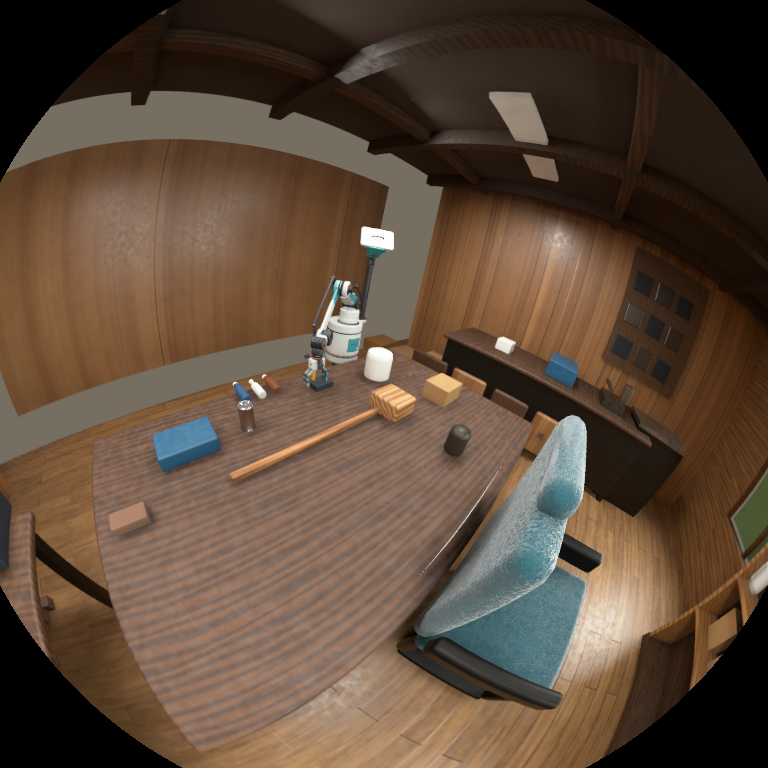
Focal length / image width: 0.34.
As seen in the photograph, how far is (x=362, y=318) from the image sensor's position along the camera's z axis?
2.27m

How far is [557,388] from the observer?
2140mm

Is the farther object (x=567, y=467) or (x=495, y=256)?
(x=495, y=256)

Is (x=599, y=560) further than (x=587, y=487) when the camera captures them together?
No

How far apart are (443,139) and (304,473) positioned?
107.13 inches

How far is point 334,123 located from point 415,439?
2.91 metres

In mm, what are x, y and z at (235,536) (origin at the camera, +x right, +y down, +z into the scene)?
(-500, 513, 676)

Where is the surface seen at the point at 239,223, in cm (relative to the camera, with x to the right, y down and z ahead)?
(-192.4, -213.7, 265.0)

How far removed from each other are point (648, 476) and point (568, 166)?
10.363 ft

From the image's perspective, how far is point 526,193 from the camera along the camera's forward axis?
2.16 metres

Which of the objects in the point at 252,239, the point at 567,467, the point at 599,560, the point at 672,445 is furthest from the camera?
the point at 252,239

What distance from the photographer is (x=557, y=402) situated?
2206 mm

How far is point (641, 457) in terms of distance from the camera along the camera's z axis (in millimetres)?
1690

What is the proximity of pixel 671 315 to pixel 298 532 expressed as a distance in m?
3.95

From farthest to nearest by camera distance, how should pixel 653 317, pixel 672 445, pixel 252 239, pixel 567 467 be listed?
pixel 252 239
pixel 653 317
pixel 672 445
pixel 567 467

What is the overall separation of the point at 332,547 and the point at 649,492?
327.8 centimetres

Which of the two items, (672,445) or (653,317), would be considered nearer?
(672,445)

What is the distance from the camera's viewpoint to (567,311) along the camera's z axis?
102.56 inches

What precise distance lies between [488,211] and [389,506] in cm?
370.8

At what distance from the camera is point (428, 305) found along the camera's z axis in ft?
12.91

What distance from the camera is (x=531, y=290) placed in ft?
9.34

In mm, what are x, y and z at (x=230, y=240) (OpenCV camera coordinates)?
(-2037, -1905, 2688)

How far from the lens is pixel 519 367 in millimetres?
2372
